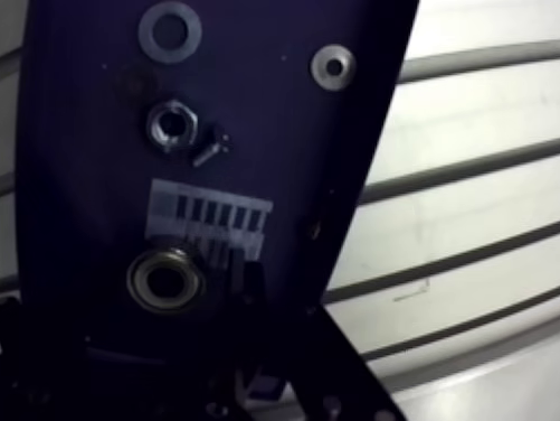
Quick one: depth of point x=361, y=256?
About 20.0 cm from the camera.
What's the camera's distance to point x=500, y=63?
Maybe 17.1 cm.
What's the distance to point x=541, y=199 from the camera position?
The depth is 19.9 cm.
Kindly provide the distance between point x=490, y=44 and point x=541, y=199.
I get 8.9 cm.
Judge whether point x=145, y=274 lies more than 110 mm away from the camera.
Yes.
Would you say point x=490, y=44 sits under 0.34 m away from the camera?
Yes.
